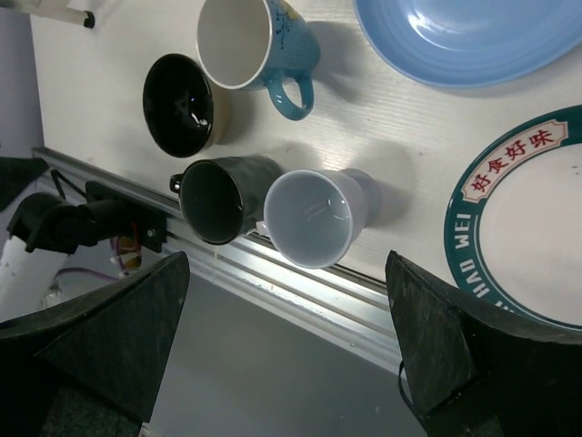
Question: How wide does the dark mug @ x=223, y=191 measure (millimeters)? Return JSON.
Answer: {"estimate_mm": 79}

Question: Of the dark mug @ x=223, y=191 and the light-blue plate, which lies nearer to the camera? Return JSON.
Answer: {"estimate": "light-blue plate"}

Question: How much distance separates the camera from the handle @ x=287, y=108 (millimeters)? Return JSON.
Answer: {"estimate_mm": 298}

